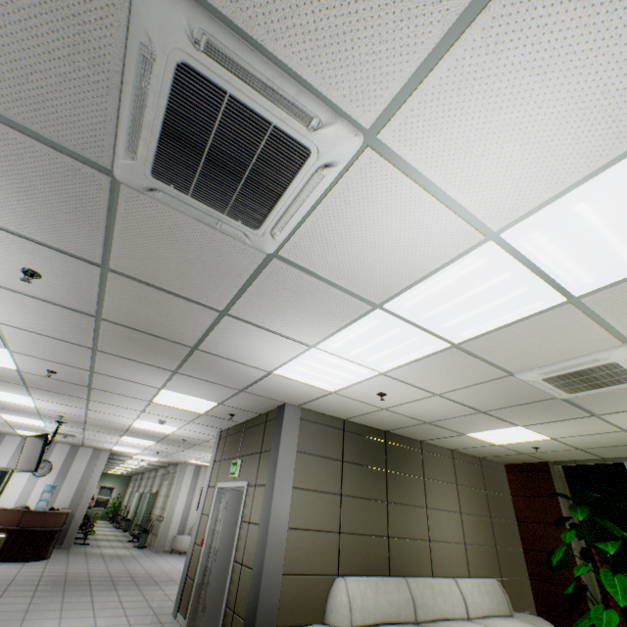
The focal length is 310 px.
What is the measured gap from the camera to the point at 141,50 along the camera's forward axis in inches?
48.6

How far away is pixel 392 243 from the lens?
2.02m

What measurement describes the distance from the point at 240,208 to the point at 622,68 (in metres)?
1.74

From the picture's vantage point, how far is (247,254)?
7.31 feet

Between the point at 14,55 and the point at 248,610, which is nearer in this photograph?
the point at 14,55

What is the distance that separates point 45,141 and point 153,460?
1659 centimetres

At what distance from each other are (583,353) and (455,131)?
107 inches

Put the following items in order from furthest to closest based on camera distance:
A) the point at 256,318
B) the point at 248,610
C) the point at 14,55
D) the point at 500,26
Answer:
the point at 248,610 > the point at 256,318 > the point at 14,55 > the point at 500,26

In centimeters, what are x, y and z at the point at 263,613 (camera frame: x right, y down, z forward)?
(-61, 362, 378)

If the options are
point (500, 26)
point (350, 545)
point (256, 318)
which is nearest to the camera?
point (500, 26)

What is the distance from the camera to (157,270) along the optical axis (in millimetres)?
2488

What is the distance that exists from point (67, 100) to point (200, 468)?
636 inches

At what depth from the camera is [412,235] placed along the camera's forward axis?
6.40 feet

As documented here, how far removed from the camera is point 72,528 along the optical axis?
1159 cm

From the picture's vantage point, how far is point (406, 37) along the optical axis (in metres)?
1.16

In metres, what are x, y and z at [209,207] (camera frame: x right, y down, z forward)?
(-0.61, -0.62, 1.84)

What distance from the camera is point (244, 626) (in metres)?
3.84

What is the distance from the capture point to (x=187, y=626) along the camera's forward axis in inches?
202

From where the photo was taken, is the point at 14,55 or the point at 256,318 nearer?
the point at 14,55

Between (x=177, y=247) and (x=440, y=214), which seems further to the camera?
(x=177, y=247)

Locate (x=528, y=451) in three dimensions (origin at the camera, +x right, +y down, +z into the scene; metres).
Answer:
(4.38, 2.80, 6.38)

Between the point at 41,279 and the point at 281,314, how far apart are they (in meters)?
2.12

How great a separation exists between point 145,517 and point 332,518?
17154mm
